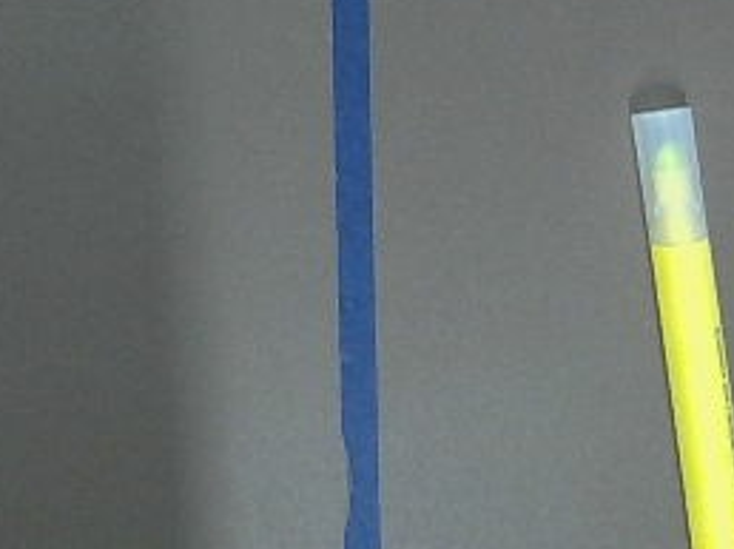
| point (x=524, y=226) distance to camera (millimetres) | 358 |
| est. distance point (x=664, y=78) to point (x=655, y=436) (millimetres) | 98 |
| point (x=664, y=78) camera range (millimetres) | 352 |
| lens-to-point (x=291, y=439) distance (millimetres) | 366 |
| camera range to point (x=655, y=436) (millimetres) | 366 |
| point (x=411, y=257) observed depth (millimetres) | 359 |
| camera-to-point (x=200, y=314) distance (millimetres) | 362 |
